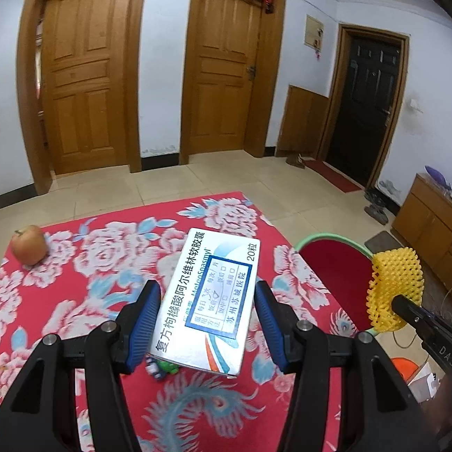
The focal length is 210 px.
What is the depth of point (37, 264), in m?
0.280
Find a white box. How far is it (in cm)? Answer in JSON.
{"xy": [201, 327], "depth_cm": 10.0}
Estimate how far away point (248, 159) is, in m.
2.161
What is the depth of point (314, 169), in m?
2.199
